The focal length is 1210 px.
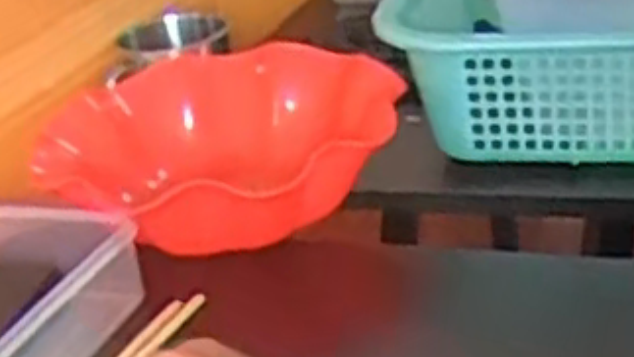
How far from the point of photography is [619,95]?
722 mm

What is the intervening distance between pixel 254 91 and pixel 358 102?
0.107 m

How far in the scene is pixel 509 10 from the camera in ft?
2.328

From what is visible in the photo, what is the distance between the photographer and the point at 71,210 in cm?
71.0

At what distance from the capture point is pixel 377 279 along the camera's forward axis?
2.436ft

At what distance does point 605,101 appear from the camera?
72.9cm

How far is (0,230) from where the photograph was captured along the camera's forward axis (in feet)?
2.385

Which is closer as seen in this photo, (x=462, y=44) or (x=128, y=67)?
(x=462, y=44)

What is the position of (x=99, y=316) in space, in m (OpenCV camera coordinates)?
(-0.127, 0.081, 0.716)

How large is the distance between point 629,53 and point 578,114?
5.9 cm

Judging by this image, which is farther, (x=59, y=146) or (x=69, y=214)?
(x=59, y=146)

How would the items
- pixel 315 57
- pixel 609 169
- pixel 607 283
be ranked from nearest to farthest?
pixel 607 283, pixel 609 169, pixel 315 57

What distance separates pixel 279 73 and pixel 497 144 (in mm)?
183

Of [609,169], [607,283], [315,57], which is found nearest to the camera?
[607,283]

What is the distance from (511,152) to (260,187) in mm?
176

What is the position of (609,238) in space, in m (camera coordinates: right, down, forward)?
(0.187, 0.038, 0.767)

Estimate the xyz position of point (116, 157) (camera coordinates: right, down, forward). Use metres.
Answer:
(-0.133, -0.014, 0.818)

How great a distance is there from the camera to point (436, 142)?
31.90 inches

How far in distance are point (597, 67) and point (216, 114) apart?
28.1 cm

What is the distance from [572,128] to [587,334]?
13.1 cm

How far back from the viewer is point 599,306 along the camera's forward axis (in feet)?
2.255

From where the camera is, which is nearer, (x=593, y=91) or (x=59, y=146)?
(x=593, y=91)

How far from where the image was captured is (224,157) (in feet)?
2.808
